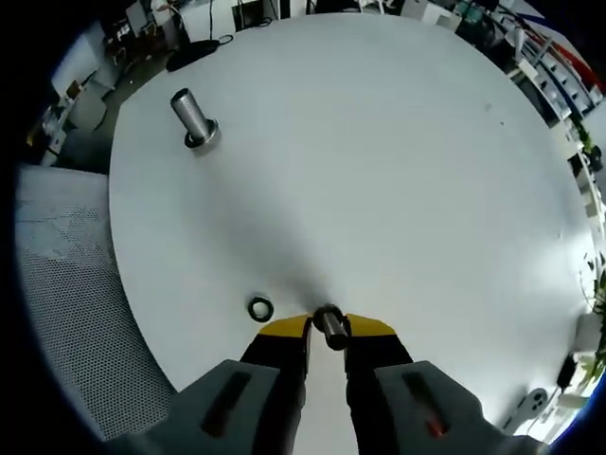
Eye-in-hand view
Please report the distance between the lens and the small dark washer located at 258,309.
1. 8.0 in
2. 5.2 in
2.
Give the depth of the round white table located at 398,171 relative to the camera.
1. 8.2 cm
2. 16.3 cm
2.
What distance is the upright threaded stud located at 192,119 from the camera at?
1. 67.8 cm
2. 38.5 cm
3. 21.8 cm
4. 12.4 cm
4.
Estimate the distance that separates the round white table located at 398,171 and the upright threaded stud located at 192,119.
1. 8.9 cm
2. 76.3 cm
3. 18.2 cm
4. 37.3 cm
3.
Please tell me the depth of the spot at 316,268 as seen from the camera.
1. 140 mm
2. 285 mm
1.
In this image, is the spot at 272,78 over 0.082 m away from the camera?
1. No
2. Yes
2.
